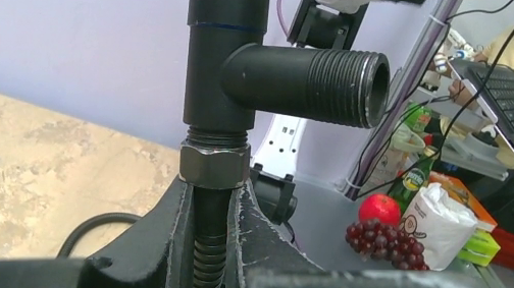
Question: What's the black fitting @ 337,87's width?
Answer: The width across the black fitting @ 337,87 works out to 1.9 centimeters.

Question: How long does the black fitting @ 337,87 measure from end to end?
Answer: The estimate for the length of the black fitting @ 337,87 is 4.7 centimeters.

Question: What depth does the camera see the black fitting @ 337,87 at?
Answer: In camera coordinates, the black fitting @ 337,87 has a depth of 10.0 centimeters.

